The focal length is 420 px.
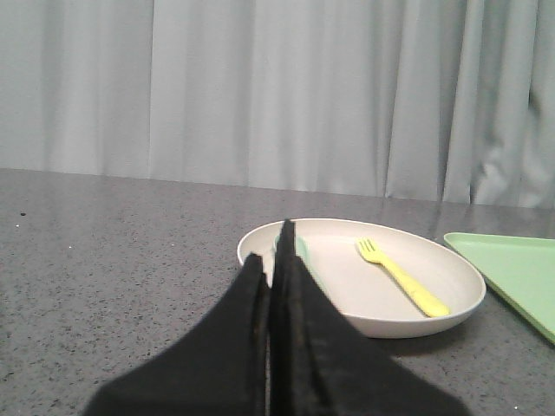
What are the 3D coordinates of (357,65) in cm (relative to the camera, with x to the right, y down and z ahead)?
(13.8, -21.5, 74.2)

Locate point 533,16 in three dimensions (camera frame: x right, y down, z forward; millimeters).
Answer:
(439, -296, 735)

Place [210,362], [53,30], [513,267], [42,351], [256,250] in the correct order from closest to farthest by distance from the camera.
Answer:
[210,362] → [42,351] → [256,250] → [513,267] → [53,30]

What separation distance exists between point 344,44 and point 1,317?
24.70 inches

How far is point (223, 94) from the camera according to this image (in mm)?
750

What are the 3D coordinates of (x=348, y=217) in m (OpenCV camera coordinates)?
(0.106, 0.044, 0.646)

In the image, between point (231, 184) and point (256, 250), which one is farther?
point (231, 184)

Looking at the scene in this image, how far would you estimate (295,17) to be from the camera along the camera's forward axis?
724mm

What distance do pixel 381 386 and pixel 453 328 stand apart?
33.3 centimetres

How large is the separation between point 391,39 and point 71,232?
0.59 meters

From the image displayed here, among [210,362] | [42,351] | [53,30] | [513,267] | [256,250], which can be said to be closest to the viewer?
[210,362]

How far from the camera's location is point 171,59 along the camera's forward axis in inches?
28.83

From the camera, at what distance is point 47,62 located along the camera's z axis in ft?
2.39

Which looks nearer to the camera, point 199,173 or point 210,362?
point 210,362

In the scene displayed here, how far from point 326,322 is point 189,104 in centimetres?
71.0

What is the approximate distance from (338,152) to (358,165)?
0.05m

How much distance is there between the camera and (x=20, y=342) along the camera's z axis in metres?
0.29

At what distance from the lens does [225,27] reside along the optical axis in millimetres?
725

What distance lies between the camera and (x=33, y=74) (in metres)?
0.73

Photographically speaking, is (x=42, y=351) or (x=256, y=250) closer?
(x=42, y=351)

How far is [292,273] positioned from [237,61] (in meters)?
0.68

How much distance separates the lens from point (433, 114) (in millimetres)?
761

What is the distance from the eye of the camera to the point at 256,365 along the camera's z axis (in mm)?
72
